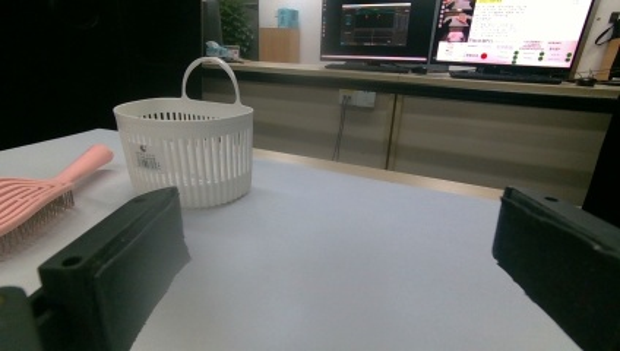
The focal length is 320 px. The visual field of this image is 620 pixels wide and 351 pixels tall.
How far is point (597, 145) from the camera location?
48.49 inches

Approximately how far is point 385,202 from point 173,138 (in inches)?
9.68

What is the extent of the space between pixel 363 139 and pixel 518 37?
832 mm

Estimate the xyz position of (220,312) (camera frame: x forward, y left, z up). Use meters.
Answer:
(0.218, 0.061, -0.094)

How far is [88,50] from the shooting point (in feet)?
3.978

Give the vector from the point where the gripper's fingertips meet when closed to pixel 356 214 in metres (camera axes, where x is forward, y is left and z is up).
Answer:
(0.241, -0.044, -0.035)

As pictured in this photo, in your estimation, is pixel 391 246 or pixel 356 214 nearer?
pixel 391 246

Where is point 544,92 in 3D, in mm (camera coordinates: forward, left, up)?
(1165, -874, 307)

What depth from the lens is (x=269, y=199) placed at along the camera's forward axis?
14.94 inches

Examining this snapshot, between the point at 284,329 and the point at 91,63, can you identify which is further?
the point at 91,63

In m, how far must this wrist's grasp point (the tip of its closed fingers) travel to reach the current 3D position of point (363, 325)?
0.138

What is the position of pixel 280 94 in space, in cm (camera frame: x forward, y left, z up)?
(163.4, 14.7, 41.9)

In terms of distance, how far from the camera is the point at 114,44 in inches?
51.28

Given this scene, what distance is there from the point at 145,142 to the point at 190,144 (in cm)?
4.8

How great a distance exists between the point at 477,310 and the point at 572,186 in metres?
1.464

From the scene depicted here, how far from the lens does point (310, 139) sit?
5.442ft

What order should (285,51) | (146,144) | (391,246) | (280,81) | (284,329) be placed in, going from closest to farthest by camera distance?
(284,329) → (391,246) → (146,144) → (280,81) → (285,51)

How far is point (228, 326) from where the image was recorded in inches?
8.12

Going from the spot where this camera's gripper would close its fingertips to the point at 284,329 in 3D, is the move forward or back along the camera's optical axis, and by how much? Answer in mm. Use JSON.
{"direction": "forward", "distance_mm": 94}

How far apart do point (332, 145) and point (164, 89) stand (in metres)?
0.824

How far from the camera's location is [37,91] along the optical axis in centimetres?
108.1

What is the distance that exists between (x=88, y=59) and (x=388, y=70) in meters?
1.313

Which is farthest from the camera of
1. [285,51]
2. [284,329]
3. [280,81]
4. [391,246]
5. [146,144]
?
[285,51]

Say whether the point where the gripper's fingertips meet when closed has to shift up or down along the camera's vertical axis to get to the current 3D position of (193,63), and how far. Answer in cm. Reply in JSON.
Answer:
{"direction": "up", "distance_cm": 15.0}

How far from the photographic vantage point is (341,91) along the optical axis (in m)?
1.494

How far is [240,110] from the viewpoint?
0.384 m

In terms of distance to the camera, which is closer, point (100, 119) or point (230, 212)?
point (230, 212)
